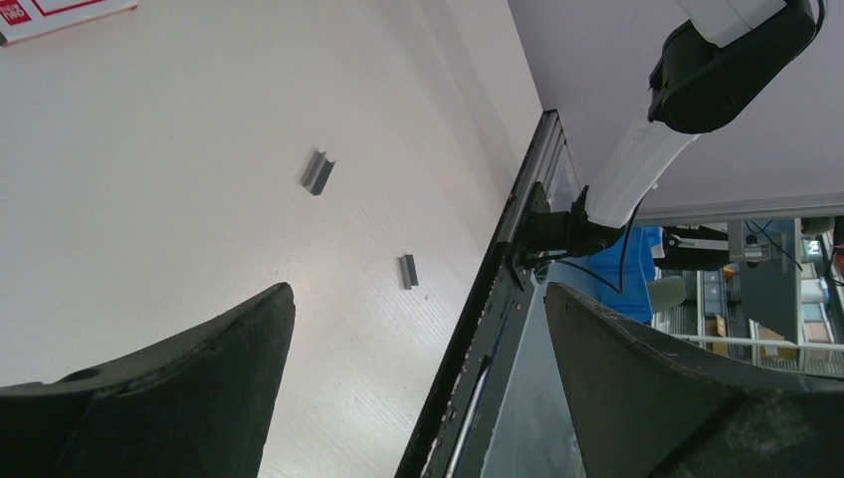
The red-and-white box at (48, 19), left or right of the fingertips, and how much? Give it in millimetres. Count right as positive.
-182
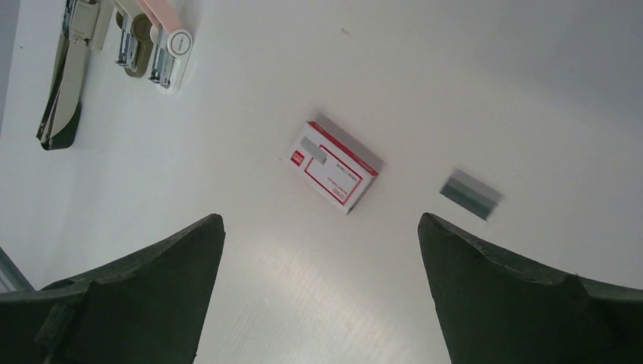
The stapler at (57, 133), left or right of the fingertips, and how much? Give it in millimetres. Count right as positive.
-317
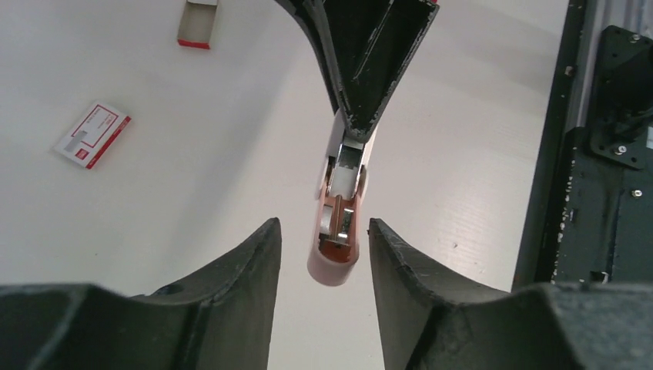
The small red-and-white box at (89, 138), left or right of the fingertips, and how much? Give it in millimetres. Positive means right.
-247
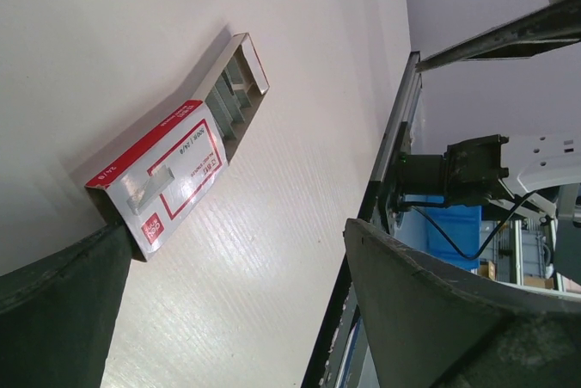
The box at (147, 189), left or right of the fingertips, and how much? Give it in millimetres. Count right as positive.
-36
